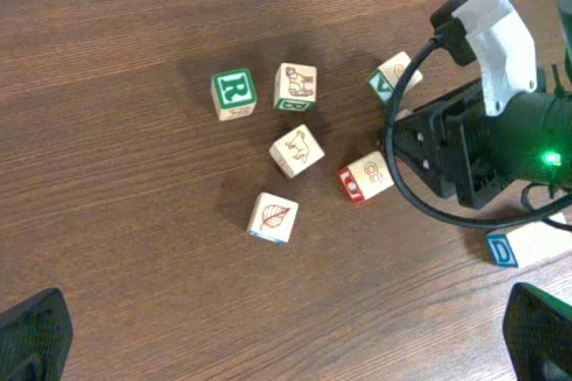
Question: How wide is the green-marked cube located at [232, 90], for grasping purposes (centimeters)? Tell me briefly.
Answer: Somewhere near 3 cm.

